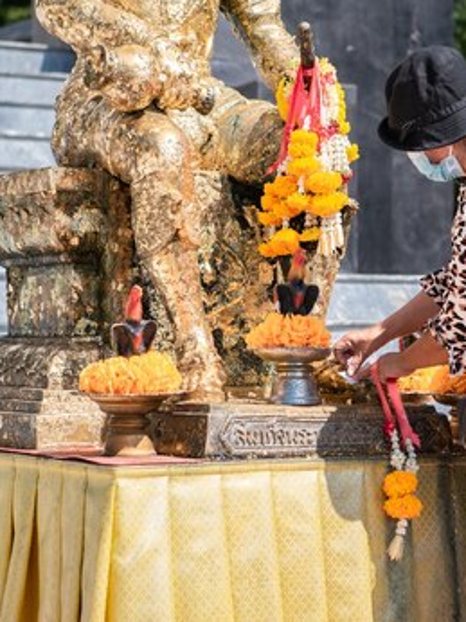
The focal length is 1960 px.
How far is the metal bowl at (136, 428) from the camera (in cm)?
479.7
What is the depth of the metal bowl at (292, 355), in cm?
492.6
